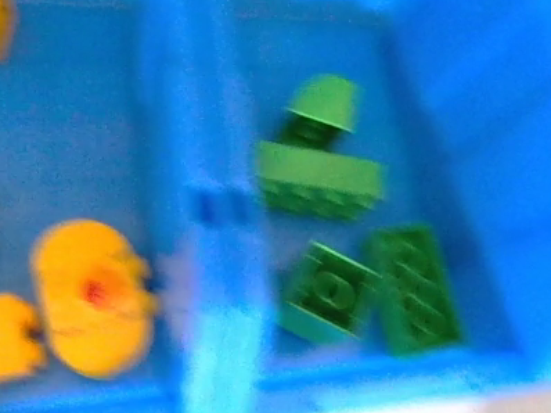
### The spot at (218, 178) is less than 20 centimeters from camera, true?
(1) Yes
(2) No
1

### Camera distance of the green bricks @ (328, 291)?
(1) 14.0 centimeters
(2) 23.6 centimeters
2

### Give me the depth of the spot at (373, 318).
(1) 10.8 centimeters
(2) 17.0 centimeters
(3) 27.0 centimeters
3

